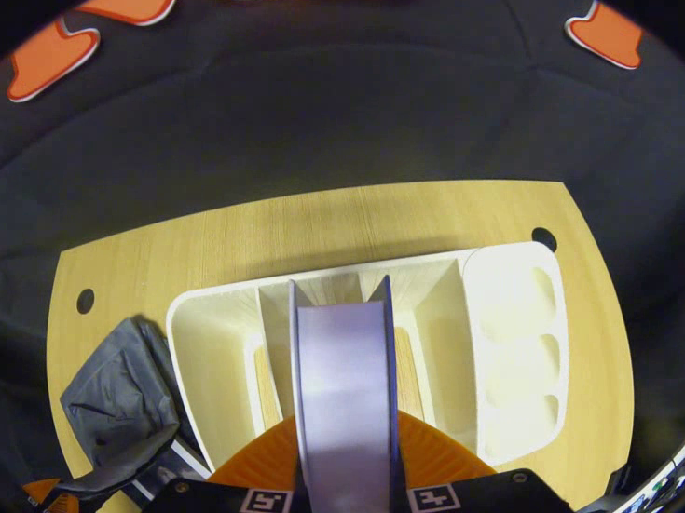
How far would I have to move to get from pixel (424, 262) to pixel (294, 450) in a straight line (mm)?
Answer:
About 180 mm.
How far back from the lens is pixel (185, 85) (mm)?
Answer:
About 211 mm.
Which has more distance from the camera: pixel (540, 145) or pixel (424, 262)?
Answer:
Pixel (540, 145).
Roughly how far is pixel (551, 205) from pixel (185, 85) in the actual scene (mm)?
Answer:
About 616 mm.
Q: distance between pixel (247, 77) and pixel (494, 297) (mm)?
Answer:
About 316 mm.
